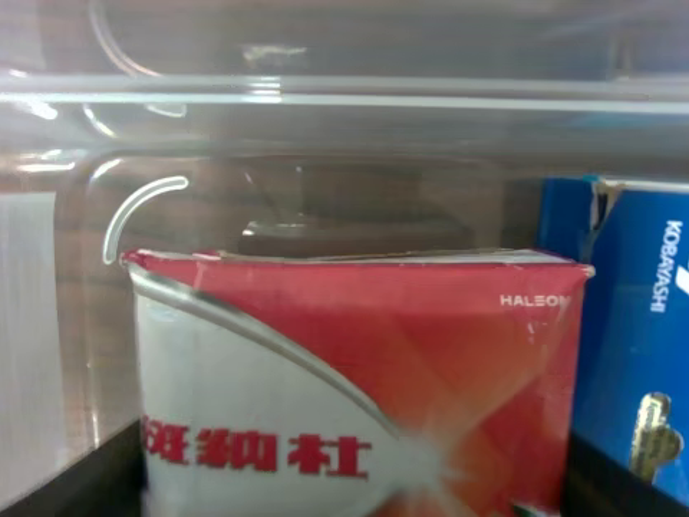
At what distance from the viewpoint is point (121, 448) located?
71 millimetres

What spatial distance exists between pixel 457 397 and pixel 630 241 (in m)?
0.05

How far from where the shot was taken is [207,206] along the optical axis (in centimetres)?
11.8

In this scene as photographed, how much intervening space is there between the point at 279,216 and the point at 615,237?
0.241ft

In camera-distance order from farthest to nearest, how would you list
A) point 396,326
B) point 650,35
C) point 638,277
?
point 650,35 > point 638,277 > point 396,326

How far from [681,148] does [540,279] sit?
8.1cm

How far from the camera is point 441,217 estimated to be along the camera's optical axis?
0.12 m

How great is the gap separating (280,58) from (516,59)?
0.06 metres

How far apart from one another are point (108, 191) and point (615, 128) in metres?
0.13

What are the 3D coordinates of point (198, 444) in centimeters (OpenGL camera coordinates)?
(-2.0, -2.6, -6.5)

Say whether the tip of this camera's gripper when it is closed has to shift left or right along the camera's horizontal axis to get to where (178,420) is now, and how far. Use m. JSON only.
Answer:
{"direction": "left", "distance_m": 0.020}

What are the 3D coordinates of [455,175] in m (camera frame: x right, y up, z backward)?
(0.027, 0.020, -0.115)

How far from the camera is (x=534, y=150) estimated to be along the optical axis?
0.11 metres

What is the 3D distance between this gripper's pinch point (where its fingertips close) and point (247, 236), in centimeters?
5.1

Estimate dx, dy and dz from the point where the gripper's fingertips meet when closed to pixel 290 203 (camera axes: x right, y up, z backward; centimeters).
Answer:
(-1.1, 4.8, -2.2)

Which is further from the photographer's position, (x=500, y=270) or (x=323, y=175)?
(x=323, y=175)

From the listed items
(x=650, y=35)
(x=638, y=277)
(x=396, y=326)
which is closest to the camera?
(x=396, y=326)

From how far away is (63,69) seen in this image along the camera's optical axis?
4.52 inches

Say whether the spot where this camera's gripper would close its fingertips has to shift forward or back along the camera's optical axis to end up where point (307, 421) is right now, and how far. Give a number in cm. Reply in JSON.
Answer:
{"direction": "back", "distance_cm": 3.2}

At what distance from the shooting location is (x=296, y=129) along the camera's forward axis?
0.377 ft

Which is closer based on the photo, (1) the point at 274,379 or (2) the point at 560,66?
(1) the point at 274,379

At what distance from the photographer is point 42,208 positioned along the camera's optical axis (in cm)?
12.1

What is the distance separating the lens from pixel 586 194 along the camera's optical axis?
0.09m

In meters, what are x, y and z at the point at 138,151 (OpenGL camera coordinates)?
(-0.052, 0.027, -0.117)

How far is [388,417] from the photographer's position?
6.3 cm

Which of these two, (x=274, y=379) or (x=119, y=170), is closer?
(x=274, y=379)

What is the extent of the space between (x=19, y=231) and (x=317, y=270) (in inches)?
4.01
